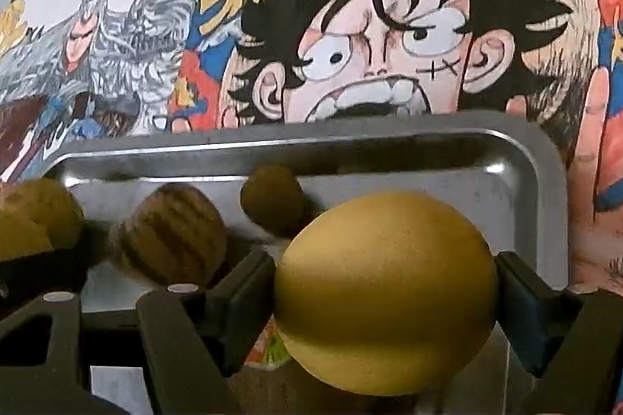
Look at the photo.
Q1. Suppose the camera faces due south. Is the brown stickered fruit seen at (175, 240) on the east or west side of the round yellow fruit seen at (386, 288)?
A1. East

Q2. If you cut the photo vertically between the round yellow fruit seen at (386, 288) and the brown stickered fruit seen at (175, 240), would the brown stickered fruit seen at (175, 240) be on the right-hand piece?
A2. No

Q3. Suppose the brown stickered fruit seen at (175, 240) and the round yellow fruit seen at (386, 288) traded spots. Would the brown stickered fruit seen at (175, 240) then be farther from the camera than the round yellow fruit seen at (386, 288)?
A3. No

